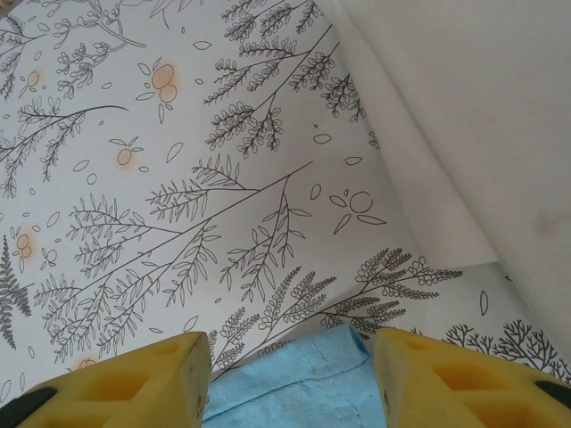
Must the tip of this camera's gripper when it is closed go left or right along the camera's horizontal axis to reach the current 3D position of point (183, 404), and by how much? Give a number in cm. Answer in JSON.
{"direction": "left", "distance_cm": 2.3}

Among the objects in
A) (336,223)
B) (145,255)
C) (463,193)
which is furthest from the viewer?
(145,255)

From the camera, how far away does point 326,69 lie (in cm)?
13.8

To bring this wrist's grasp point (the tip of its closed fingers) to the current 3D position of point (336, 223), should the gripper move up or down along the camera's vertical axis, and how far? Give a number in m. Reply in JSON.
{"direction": "up", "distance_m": 0.032}

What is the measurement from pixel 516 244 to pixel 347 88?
7.9 cm

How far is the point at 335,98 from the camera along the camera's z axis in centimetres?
13.5

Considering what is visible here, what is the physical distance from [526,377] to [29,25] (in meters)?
0.282

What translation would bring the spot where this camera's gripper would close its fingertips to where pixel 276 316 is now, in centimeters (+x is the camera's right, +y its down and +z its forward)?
(-0.6, 0.4, 3.9)

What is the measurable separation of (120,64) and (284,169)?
10.9cm

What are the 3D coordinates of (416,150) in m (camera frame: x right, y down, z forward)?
(0.040, -0.020, 0.109)

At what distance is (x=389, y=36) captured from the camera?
114mm

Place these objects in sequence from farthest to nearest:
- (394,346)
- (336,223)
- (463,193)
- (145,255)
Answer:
(145,255) → (336,223) → (463,193) → (394,346)

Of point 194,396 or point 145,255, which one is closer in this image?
point 194,396

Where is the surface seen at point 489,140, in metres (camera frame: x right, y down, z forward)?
(0.059, -0.021, 0.100)

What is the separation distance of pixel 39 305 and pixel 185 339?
138 mm

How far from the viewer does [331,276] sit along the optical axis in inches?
5.01

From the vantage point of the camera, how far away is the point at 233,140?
14.8cm

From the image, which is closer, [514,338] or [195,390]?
[195,390]

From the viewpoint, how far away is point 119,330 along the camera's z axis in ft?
0.515

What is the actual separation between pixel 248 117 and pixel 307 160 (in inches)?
1.31

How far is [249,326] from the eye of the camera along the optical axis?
13.6 centimetres

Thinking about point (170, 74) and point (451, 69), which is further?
point (170, 74)

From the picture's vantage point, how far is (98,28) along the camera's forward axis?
185mm

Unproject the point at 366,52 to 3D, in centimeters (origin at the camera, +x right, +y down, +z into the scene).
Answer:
(2.6, -5.5, 11.7)

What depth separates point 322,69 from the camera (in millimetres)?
138

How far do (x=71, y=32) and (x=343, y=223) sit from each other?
0.186 m

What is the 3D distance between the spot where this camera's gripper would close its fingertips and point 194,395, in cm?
2.7
